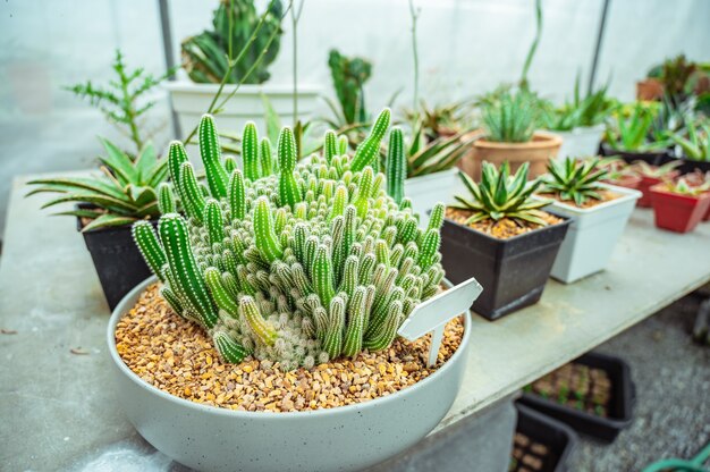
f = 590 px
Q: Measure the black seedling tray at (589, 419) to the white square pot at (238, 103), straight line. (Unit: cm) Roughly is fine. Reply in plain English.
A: The direct distance between the black seedling tray at (589, 419) and the white square pot at (238, 103) works out to 77 cm.
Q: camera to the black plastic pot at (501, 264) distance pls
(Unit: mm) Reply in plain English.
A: The distance between the lens and the black plastic pot at (501, 264) is 575 mm.
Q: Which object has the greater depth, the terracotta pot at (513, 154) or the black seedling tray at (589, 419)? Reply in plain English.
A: Of the terracotta pot at (513, 154) and the black seedling tray at (589, 419), the one with the larger depth is the black seedling tray.
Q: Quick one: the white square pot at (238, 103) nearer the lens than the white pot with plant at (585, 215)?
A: No.
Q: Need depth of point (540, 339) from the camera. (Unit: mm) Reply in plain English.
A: In camera coordinates, point (540, 339) has a depth of 590 mm.
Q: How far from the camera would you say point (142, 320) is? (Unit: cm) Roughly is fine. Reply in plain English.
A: In this image, the depth of point (142, 320) is roughly 50 cm.
